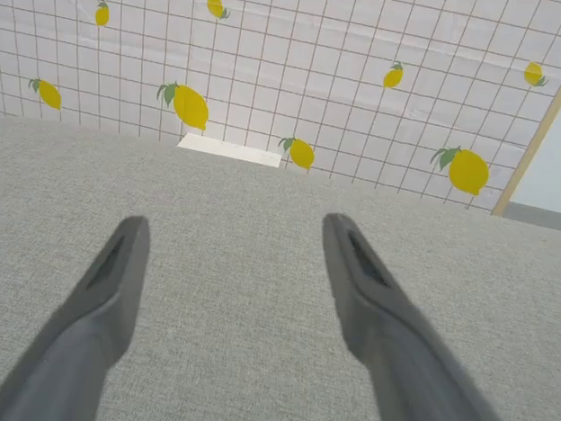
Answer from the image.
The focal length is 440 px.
- What distance is the surface at x=380, y=121 from the camera at, in centimeters?
- Its depth is about 82.7cm.
- what depth is the surface at x=513, y=301 at
(Unit: centimeters)
- Its depth is about 31.3cm.
- From the camera, how far is the surface at x=217, y=295, in centimeters?
- The surface at x=217, y=295 sits about 25.4cm away.
- What distance separates the surface at x=255, y=407 from the surface at x=217, y=295, in centimeters?
- About 6.9cm, straight-line.
